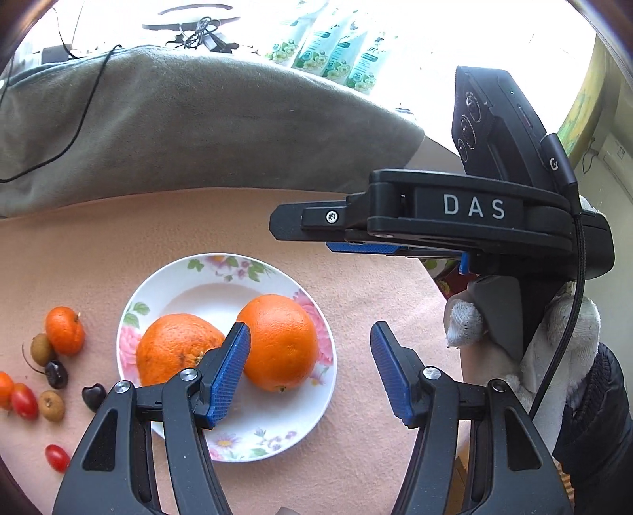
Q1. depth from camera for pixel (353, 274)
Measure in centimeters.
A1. 31.9cm

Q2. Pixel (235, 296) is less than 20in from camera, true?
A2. yep

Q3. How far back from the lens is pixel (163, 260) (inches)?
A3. 8.8in

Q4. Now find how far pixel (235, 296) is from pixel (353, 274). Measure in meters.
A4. 0.162m

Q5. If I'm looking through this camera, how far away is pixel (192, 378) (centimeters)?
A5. 7.2cm

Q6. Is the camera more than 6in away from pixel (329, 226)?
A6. nope

